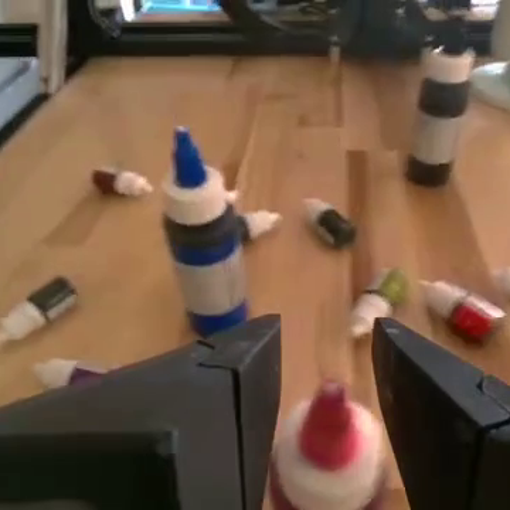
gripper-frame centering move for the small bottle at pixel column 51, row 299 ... 14.8 centimeters to the left, 6.0 centimeters down.
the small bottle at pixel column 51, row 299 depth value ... 26.4 centimeters.
